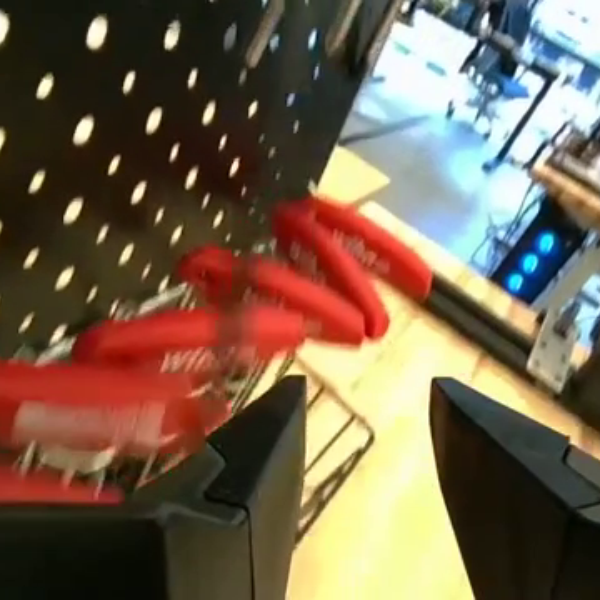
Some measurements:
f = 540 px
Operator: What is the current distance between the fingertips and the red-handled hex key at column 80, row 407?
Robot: 2.8 inches
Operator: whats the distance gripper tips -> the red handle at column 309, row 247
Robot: 5.2 inches
